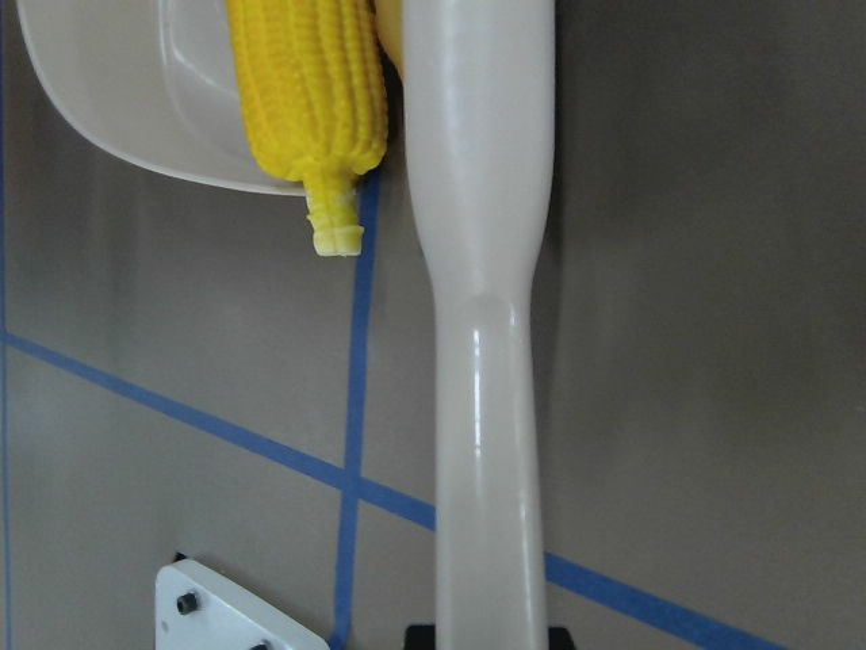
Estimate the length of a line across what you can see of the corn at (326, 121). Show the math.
True span ≈ 5.2 cm
Endpoints: (247, 133), (386, 113)
Span in the image = √((386 - 247)² + (133 - 113)²) = 140 px
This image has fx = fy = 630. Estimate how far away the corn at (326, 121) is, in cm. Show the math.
Distance from the camera = focal length · true span / span in the image = 630 · 5.2 / 140 = 23.4 cm
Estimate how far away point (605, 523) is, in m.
0.20
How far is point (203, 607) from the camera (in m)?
0.33
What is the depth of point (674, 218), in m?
0.18
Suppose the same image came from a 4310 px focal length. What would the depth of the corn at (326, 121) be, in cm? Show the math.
Distance from the camera = focal length · true span / span in the image = 4310 · 5.2 / 140 = 160.1 cm
